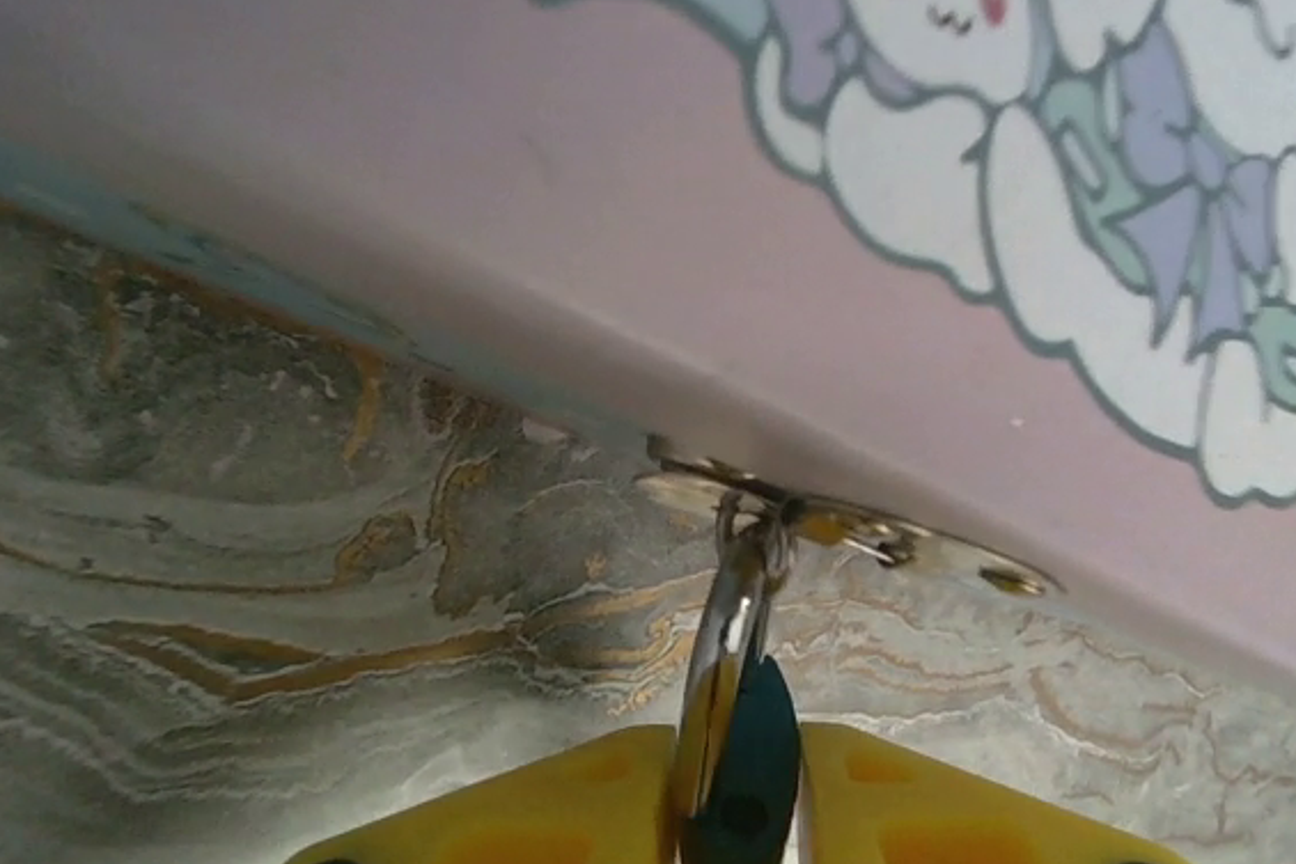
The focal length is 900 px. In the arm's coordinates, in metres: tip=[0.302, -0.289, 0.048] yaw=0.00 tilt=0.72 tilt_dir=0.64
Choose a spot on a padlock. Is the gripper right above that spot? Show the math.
Padlock: at (753, 800)
Going straight down, the gripper lands at: (595, 691)
Offset right in the image ≈ -0.007 m, ignoring height (the point only appears right of the landing spot because of the viewpoint)
Offset up in the image ≈ 0.004 m
Image right, in the arm's axes = (cos(yaw), sin(yaw)) = (cos(0.00), sin(0.00)) = (1.000, 0.000)
Image up, in the arm's axes = (-sin(yaw), cos(yaw)) = (0.000, 1.000)
Move = offset right × image right + offset up × image up = -0.007 × (1.000, 0.000) + 0.004 × (0.000, 1.000) = (-0.007, 0.004) m
New position = tip + move = (0.302, -0.289) + (-0.007, 0.004) = (0.295, -0.285) m
Length of the move = √((-0.007)² + 0.004²) = 0.008 m
Lined up (within 0.02 m)? 0.008 < 0.02, so yes
